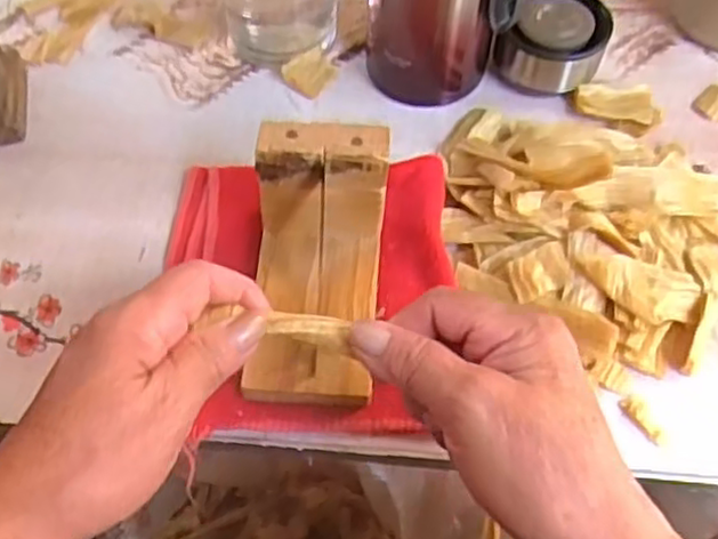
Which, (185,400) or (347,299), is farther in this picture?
(347,299)

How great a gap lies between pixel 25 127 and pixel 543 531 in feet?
1.25

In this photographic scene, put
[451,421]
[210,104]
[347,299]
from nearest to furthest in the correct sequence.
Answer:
[451,421] < [347,299] < [210,104]

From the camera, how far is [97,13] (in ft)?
1.73

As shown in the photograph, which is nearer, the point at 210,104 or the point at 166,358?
the point at 166,358

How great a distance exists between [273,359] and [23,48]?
0.30m

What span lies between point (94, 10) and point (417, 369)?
1.253 ft

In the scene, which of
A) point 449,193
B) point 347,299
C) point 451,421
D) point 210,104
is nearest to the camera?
point 451,421

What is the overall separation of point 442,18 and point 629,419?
0.24m

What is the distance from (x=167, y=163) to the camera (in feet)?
1.50

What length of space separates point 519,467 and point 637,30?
1.199ft

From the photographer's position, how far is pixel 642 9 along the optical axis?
1.729ft

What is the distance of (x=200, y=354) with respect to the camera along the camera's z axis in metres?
0.29

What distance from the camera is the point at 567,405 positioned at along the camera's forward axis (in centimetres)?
26.7

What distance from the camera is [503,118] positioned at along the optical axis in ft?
1.53

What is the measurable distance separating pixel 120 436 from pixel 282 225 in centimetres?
16.7

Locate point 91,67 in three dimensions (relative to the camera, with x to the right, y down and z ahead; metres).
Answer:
(-0.174, -0.132, 0.500)

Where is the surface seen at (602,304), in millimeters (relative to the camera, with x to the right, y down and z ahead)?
(120, 17, 394)

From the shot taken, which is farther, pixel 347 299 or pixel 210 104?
pixel 210 104

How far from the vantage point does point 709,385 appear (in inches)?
15.10

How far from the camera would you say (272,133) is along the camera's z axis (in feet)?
1.16

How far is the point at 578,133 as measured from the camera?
0.44 metres

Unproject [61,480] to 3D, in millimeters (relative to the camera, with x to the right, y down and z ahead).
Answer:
(-96, 68, 247)
